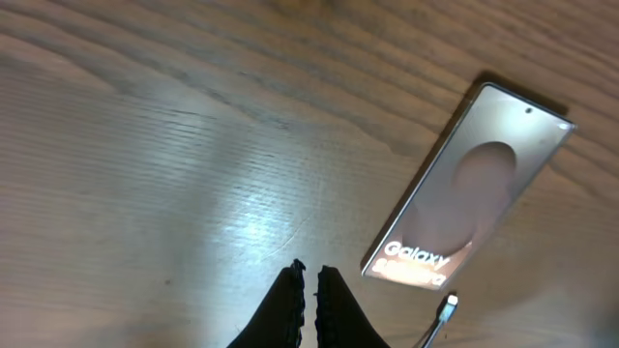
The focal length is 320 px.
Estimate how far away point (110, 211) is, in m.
0.201
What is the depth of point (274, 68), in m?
0.170
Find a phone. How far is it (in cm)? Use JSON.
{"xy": [508, 134], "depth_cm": 20.2}
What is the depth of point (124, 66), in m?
0.160
